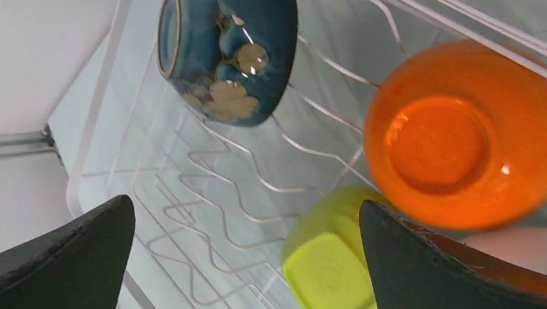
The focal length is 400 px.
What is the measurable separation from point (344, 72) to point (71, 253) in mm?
257

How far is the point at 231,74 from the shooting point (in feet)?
0.81

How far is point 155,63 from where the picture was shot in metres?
0.45

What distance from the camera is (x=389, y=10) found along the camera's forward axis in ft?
0.97

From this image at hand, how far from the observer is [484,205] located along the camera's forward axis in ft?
0.68

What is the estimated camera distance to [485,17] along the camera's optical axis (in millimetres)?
258

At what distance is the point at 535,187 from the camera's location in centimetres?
20.8

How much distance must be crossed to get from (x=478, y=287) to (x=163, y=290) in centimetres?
47.7

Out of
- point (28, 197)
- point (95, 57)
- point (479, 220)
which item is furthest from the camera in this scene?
point (28, 197)

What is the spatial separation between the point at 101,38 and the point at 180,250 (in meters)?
0.28

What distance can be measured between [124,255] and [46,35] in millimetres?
404

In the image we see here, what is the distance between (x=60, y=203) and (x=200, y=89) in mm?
502

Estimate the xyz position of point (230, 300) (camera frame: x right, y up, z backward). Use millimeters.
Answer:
(-47, -159, -427)

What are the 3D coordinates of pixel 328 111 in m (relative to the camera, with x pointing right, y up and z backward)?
(0.044, 0.035, -0.328)

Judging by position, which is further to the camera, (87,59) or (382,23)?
(87,59)

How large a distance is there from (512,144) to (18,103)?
0.59 metres

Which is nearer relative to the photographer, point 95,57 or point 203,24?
point 203,24

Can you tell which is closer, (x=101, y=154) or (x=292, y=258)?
(x=292, y=258)

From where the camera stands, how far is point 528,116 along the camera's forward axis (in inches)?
7.80

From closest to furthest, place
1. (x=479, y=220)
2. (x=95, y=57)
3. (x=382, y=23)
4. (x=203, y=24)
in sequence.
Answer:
(x=479, y=220), (x=203, y=24), (x=382, y=23), (x=95, y=57)

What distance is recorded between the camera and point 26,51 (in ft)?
1.48

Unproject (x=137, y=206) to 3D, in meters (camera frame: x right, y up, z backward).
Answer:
(-0.176, -0.067, -0.500)

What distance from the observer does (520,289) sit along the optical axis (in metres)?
0.07
